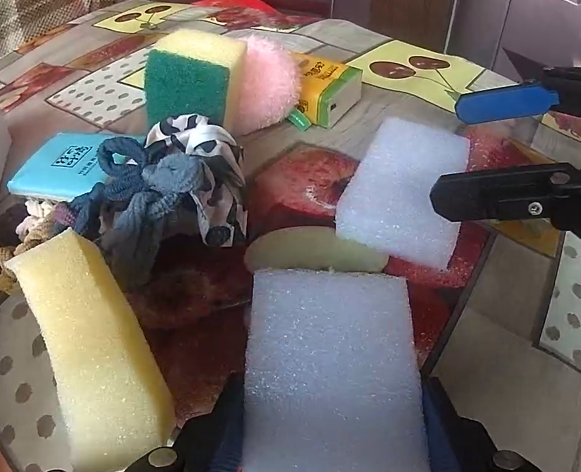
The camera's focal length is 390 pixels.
- Camera-to-spot at pixel (x=146, y=227) range in centimetres? No need to be exact.
- ~12cm
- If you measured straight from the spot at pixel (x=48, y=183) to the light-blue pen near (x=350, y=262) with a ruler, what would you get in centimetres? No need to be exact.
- not found
- Check whether the camera can see a yellow sponge. (yes/no)
- yes
- Any pink puff in view? (yes/no)
- yes
- Locate a white foam block and estimate the distance from the camera (centimetres).
- (x=334, y=322), 12cm
